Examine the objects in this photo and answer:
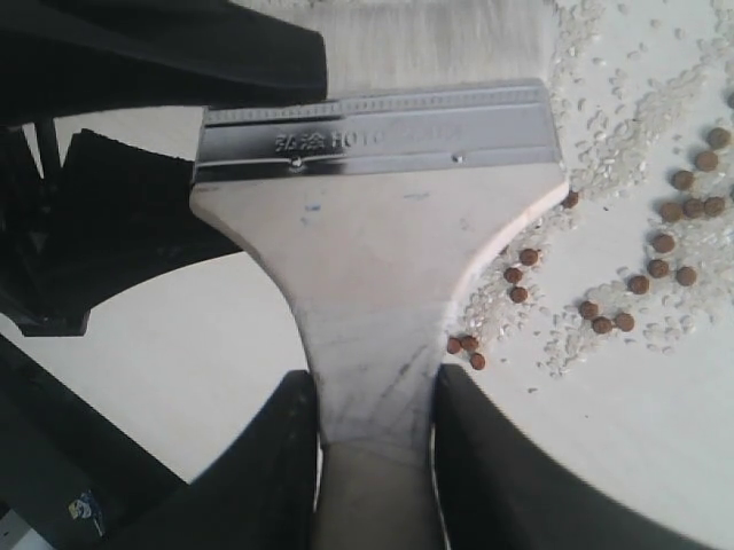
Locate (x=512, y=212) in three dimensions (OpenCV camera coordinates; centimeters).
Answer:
(2.7, -0.8, 10.5)

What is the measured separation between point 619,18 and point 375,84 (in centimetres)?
16.2

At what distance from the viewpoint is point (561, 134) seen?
241 mm

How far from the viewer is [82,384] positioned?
395mm

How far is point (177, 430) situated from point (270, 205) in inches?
12.13

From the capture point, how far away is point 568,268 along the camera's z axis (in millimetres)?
253

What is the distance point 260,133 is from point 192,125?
0.223 metres

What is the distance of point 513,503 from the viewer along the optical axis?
7.1 centimetres

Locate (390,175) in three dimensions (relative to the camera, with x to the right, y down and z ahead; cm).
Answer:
(0.5, -1.5, 10.7)

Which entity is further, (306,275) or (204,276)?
(204,276)

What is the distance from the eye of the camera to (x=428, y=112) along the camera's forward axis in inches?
4.33

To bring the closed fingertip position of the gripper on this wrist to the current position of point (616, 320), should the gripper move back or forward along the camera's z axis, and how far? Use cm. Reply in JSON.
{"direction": "forward", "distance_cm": 12.7}

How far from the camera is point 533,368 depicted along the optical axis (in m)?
0.270

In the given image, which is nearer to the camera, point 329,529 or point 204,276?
point 329,529

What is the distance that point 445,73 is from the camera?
0.364 ft

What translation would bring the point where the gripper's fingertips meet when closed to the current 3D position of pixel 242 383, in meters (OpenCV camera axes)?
(-0.075, 0.044, 0.220)

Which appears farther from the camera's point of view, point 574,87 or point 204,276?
point 204,276

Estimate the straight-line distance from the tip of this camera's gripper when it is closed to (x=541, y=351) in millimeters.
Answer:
168

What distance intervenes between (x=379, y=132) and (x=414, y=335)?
0.130 feet

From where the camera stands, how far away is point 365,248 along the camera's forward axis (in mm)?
105

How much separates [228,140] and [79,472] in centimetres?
40.1

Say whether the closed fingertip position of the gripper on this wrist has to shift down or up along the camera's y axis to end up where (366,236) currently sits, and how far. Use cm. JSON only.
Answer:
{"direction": "up", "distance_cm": 3.7}

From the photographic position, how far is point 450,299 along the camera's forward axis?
10.0 centimetres

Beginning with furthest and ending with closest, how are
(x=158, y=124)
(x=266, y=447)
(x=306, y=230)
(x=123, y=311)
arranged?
(x=123, y=311) > (x=158, y=124) > (x=306, y=230) > (x=266, y=447)

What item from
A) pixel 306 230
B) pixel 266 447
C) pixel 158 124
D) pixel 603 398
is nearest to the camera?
pixel 266 447

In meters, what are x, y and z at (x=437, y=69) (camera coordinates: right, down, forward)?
(0.014, -0.036, 0.111)

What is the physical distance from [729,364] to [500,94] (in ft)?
0.635
